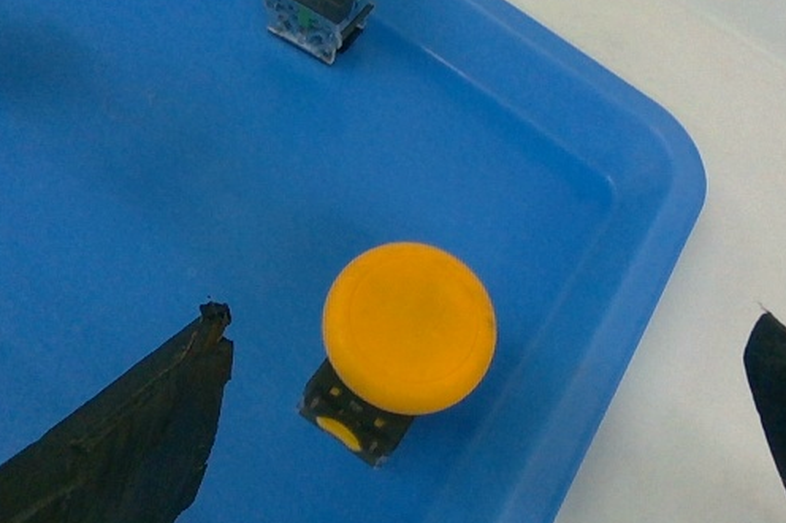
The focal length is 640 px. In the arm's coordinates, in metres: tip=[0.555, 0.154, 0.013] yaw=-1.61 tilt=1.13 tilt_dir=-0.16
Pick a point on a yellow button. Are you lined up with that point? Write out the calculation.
Yellow button: at (406, 339)
Going straight down, the gripper lands at: (432, 398)
Offset right in the image ≈ -0.005 m
Offset up in the image ≈ 0.012 m
Image right, in the arm's axes = (cos(yaw), sin(yaw)) = (cos(-1.61), sin(-1.61)) = (-0.039, -0.999)
Image up, in the arm's axes = (-sin(yaw), cos(yaw)) = (0.999, -0.039)
Move = offset right × image right + offset up × image up = -0.005 × (-0.039, -0.999) + 0.012 × (0.999, -0.039) = (0.012, 0.005) m
Target = tip + move = (0.555, 0.154) + (0.012, 0.005) = (0.567, 0.159) m
Length of the move = √(0.012² + 0.005²) = 0.013 m
Lined up (within 0.02 m)? 0.013 < 0.02, so yes
